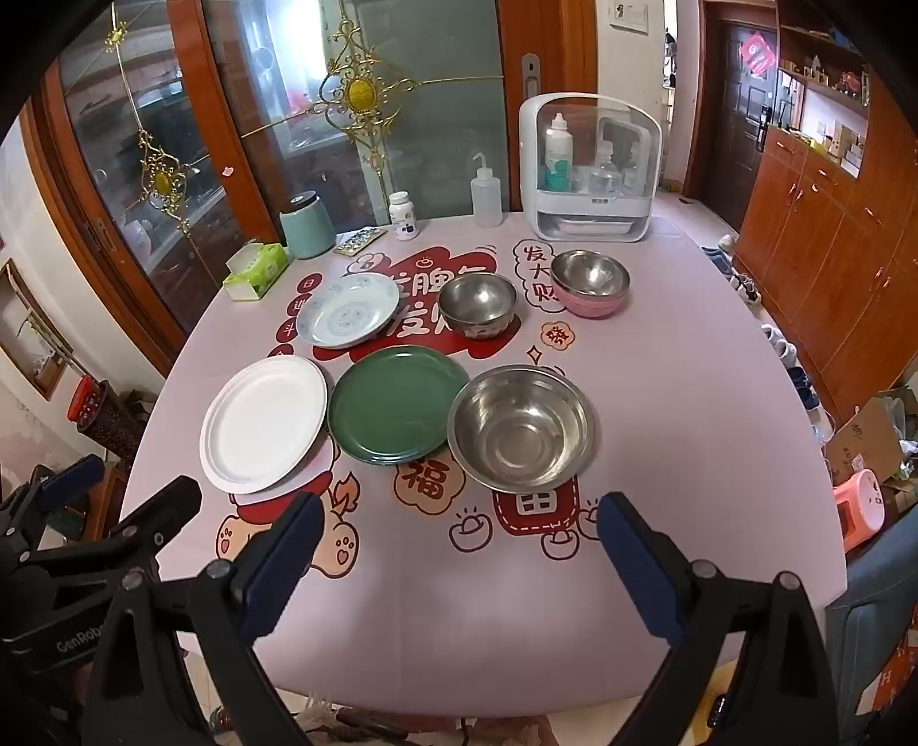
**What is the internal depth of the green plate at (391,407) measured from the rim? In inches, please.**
0.5

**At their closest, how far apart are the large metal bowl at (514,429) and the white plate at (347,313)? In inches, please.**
8.2

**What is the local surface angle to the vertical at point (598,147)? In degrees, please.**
12

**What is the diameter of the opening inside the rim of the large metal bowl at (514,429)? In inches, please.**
5.3

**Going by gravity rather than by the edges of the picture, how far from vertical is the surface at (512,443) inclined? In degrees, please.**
85

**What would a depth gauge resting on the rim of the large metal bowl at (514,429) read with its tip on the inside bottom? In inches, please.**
1.9

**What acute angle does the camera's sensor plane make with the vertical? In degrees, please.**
51

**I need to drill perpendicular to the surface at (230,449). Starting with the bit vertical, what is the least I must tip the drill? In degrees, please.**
2

